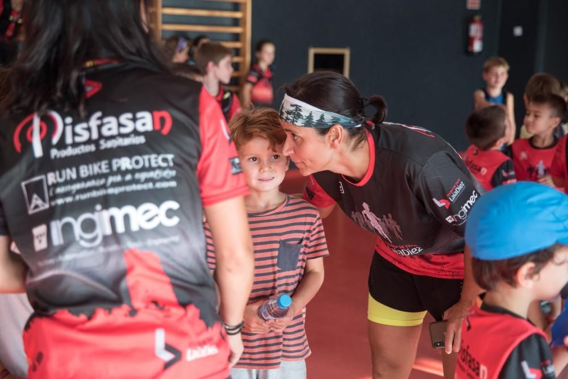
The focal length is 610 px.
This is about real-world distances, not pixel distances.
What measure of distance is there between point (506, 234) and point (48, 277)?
3.41 ft

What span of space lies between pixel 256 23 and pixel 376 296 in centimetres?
717

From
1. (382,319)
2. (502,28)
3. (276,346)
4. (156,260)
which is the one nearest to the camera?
(156,260)

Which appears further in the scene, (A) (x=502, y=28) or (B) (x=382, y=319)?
(A) (x=502, y=28)

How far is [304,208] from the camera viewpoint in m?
2.18

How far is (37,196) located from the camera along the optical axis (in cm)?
126

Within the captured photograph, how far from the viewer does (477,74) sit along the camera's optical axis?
36.7ft

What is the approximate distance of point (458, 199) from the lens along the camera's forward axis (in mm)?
2002

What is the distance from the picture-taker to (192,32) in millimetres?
8461

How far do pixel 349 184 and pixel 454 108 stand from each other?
30.8ft

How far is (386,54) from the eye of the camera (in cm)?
1028

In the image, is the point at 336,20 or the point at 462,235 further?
the point at 336,20

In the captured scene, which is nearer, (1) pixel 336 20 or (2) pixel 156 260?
(2) pixel 156 260

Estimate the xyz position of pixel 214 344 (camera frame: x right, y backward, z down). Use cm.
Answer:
(-15, -133, 34)

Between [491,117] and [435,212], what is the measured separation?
8.99 feet

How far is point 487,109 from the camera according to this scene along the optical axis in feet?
15.3

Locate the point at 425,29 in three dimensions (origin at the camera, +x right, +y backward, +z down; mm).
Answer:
(2434, -10523, -2753)

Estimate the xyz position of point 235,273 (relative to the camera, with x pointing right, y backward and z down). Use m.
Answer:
(-0.11, -1.37, 0.19)

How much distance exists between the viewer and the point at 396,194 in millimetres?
2115

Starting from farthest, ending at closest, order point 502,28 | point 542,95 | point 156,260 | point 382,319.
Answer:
point 502,28 → point 542,95 → point 382,319 → point 156,260

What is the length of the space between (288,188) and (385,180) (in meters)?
5.58

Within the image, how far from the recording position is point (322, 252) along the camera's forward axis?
217 cm

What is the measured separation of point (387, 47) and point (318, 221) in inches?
338
